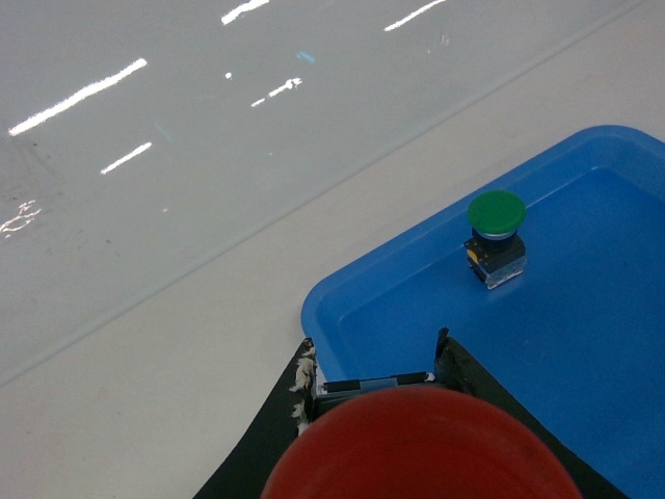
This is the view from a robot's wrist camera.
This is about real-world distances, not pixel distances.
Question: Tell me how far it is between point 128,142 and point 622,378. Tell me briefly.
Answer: About 44.5 cm, straight-line.

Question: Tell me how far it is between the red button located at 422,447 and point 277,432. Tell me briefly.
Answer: About 2.5 cm, straight-line.

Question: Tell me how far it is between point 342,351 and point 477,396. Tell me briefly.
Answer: About 25.3 cm, straight-line.

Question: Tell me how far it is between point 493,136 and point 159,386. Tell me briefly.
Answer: About 40.8 cm, straight-line.

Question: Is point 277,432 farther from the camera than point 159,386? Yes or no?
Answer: no

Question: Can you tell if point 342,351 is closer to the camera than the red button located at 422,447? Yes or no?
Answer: no

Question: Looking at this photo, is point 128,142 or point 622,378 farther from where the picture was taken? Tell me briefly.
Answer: That would be point 128,142.

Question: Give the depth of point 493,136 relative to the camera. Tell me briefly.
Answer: Close to 44.2 cm.

